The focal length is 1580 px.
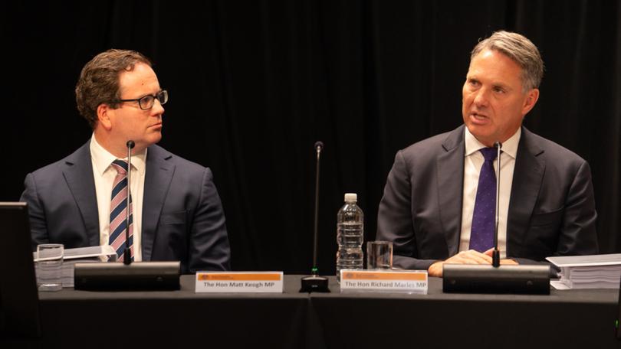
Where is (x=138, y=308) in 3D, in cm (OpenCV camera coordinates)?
(-47, 36, 428)

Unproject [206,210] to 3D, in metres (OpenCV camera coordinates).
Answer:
(-0.44, 0.15, 6.64)

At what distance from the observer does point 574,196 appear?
6.35 metres

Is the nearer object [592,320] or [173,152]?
[592,320]

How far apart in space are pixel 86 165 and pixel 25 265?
2.37m

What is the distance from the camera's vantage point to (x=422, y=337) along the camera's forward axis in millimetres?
4262

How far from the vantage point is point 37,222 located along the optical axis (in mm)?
6340

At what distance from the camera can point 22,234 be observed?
4156mm

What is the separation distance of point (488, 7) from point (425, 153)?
6.58 ft

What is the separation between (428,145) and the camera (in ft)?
22.3

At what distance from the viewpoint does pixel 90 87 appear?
670 cm

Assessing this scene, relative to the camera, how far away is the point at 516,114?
6566 mm

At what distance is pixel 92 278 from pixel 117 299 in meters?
0.29

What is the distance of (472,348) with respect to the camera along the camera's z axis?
4.25 m

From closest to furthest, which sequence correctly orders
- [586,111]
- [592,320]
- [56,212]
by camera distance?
1. [592,320]
2. [56,212]
3. [586,111]

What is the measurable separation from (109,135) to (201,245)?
24.1 inches

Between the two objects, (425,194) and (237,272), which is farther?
(425,194)

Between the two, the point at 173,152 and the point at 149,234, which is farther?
the point at 173,152

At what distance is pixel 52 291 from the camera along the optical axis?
4.51 meters

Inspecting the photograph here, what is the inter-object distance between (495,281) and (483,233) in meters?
1.84

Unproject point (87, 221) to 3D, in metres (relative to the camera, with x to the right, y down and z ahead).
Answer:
(-0.89, 0.19, 6.30)

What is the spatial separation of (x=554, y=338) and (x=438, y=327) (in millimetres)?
312

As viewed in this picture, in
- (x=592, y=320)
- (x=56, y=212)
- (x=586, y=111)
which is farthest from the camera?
(x=586, y=111)
